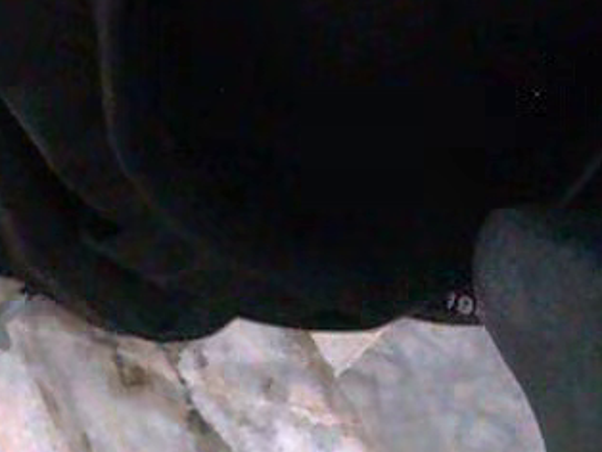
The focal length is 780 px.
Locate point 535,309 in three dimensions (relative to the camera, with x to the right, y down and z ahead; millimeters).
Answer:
(26, 9, 92)

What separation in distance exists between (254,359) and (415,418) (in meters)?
0.179

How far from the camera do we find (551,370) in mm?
90

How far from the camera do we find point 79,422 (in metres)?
0.819

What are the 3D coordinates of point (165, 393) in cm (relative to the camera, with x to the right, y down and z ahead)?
(-14.6, 18.1, 84.7)

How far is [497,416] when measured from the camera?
2.860ft

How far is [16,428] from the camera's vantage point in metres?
0.808

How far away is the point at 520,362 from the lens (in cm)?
9.7

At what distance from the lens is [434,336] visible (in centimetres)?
91.7

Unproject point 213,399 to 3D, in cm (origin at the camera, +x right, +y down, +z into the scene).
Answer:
(-9.4, 18.5, 84.8)

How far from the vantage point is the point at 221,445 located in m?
0.822

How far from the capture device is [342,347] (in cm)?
89.7

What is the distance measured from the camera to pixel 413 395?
0.876 m
